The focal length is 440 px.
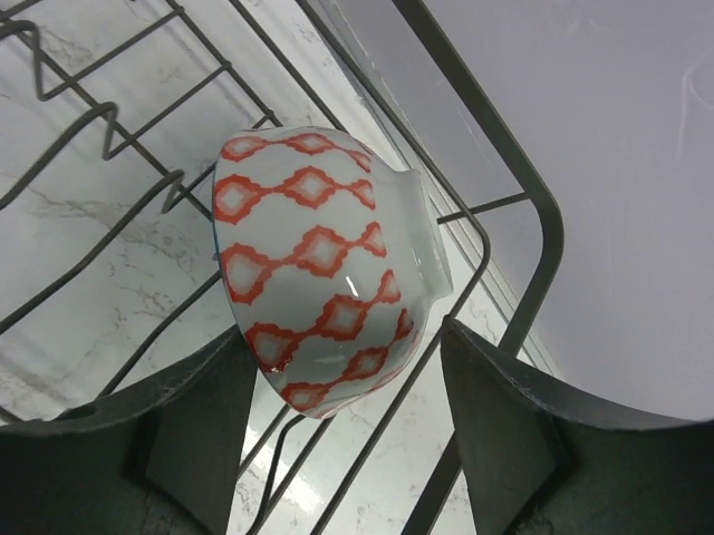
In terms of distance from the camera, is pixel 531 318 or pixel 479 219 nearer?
pixel 531 318

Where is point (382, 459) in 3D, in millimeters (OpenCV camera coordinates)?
(17, 118, 267)

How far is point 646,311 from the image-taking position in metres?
0.324

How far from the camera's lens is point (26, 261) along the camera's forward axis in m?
0.183

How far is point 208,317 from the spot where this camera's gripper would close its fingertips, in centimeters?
10.1

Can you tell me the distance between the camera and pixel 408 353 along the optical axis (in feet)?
0.483

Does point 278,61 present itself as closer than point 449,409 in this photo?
Yes

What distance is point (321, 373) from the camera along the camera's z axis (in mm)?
130

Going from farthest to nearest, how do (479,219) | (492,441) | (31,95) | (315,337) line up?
(479,219)
(31,95)
(315,337)
(492,441)

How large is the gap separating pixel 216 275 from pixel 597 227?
0.853 feet

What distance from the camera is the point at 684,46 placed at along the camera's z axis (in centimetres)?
21.4

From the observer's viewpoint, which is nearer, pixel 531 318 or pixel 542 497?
pixel 542 497

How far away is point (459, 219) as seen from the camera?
12.89 inches

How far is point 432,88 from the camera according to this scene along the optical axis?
32.5 centimetres

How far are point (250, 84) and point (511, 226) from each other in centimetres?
23.0

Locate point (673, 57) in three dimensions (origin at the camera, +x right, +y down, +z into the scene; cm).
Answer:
(16.2, -10.7, 21.9)

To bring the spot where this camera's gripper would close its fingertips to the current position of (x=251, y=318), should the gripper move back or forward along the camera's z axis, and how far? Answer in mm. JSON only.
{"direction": "back", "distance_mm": 28}

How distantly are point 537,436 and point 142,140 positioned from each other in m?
0.212

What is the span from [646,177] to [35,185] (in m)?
0.328

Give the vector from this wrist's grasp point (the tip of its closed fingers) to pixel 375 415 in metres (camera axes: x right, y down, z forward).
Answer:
(0.015, 0.069, 0.118)

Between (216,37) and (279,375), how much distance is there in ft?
0.645

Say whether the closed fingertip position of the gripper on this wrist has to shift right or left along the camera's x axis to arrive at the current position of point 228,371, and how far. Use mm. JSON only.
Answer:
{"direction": "left", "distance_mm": 31}

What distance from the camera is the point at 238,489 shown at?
0.723 ft

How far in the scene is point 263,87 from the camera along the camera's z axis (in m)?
0.246

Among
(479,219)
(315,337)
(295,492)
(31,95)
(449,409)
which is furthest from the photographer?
(479,219)

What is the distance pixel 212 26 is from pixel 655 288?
1.093 ft

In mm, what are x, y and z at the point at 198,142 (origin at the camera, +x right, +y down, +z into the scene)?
(-81, -65, 224)
